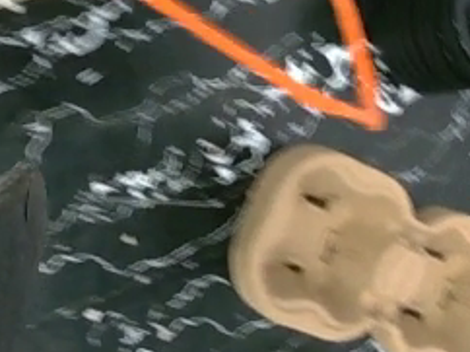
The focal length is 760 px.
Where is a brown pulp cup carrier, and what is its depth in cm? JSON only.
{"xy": [335, 259], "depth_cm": 49.8}
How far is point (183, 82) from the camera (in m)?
0.481
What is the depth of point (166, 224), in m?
0.478
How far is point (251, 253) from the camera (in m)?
0.433
